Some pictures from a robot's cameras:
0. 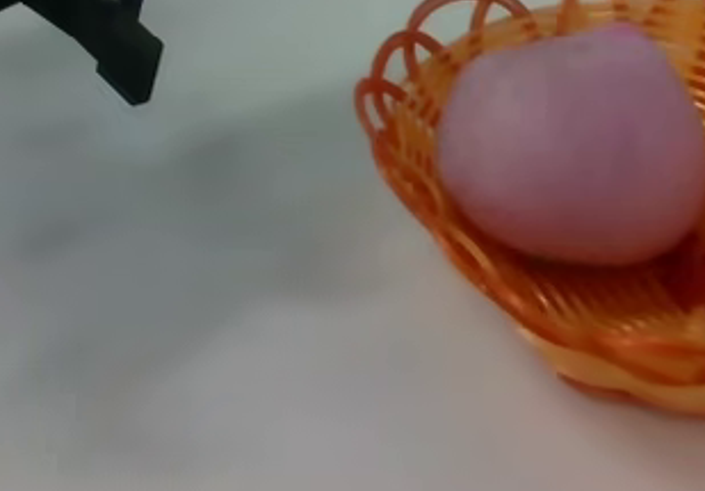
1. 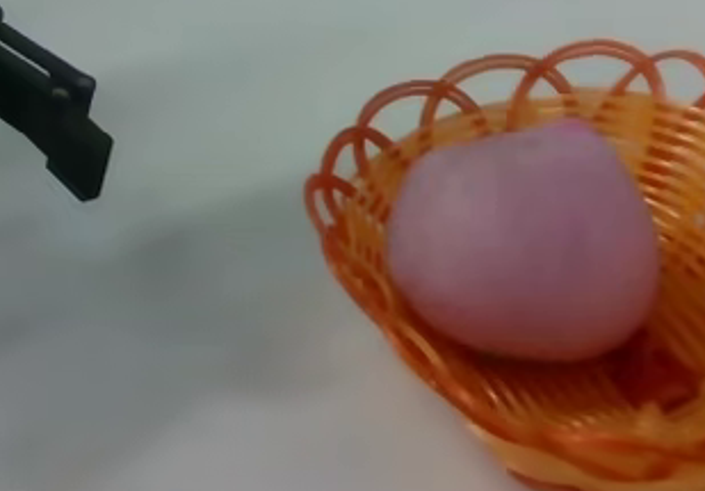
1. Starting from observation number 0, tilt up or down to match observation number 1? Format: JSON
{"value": "up"}
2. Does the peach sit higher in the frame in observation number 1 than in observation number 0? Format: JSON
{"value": "no"}
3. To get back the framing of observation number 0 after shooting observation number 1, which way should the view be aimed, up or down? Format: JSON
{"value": "down"}
